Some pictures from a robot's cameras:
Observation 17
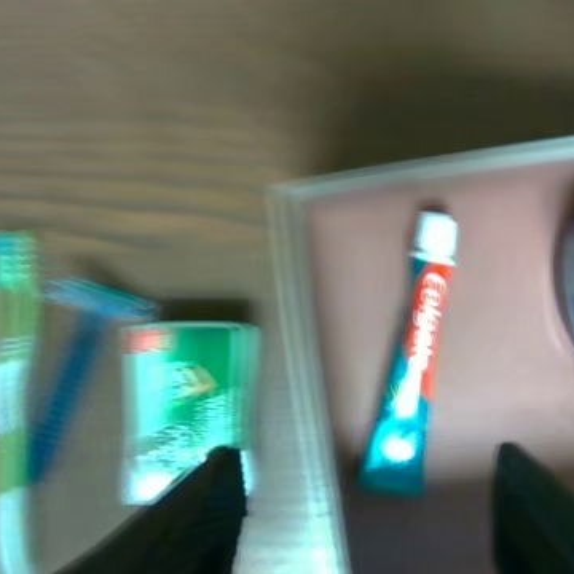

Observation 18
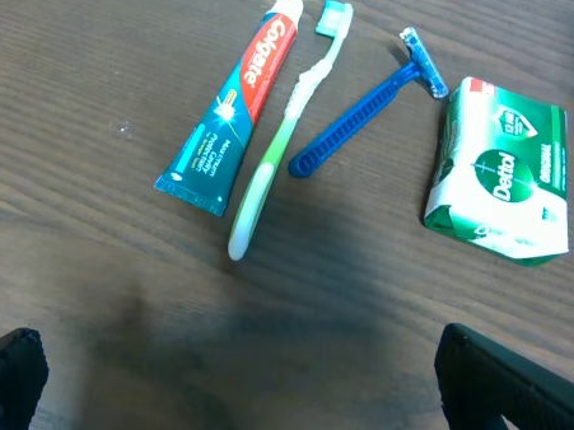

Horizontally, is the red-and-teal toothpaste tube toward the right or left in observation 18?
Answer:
Left.
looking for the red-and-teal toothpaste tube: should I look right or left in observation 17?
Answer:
Right.
